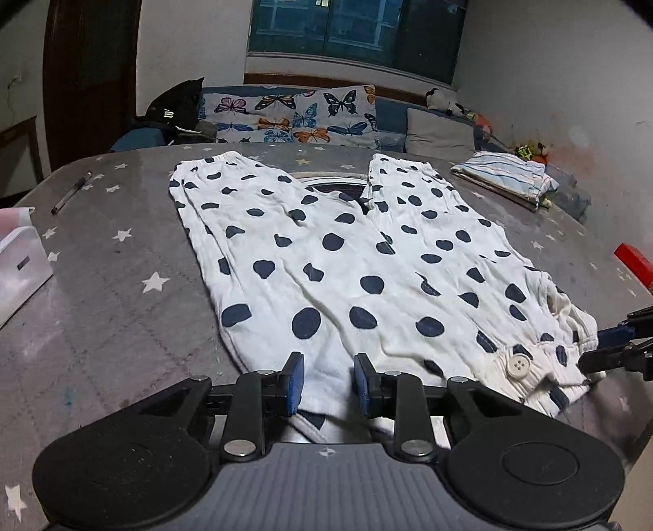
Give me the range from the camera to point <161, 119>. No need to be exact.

About 120cm.

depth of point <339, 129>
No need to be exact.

About 175cm.

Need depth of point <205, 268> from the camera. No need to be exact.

About 23cm.

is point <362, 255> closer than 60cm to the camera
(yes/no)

Yes.

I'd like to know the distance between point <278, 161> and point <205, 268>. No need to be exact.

About 31cm.

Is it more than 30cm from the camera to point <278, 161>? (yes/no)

Yes.

